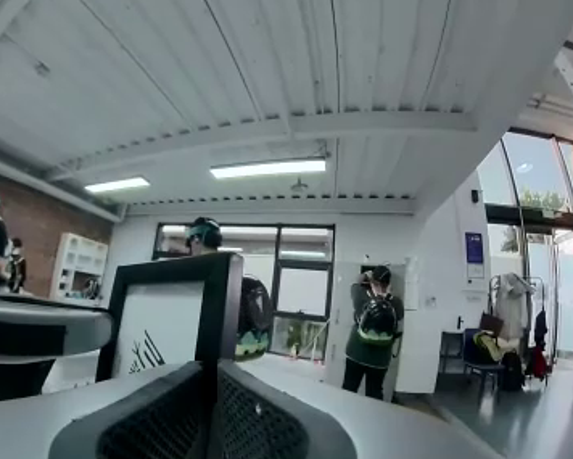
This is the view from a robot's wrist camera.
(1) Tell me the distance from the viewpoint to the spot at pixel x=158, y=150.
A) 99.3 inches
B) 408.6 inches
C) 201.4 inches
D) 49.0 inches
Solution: A) 99.3 inches
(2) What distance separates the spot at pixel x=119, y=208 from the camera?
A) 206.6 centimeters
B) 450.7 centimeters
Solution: B) 450.7 centimeters
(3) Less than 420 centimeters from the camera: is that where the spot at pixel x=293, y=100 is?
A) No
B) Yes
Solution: B) Yes
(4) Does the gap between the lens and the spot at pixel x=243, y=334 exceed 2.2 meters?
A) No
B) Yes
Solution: A) No
